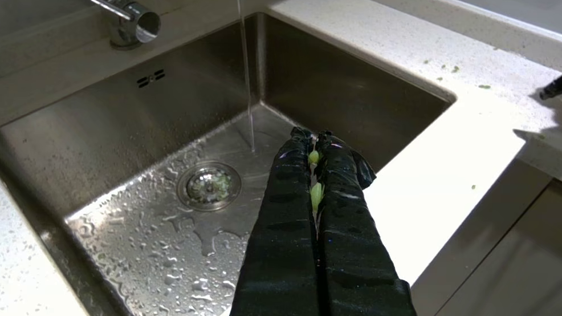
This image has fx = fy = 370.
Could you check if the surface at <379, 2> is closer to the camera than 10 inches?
no

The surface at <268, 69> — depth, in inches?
30.0 inches

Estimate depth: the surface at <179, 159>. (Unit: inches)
27.6 inches

